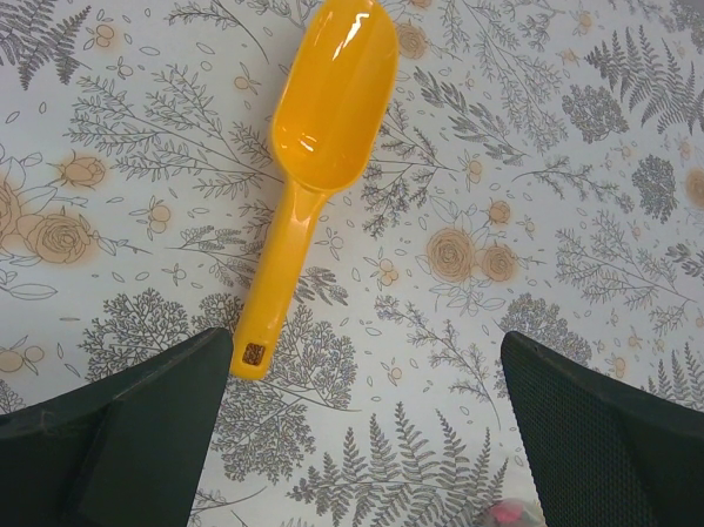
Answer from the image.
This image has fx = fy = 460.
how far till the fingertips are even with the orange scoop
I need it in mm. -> The gripper's remaining advance to be level with the orange scoop is 169 millimetres.
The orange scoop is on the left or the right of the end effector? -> For alignment with the orange scoop, the direction of travel is left.
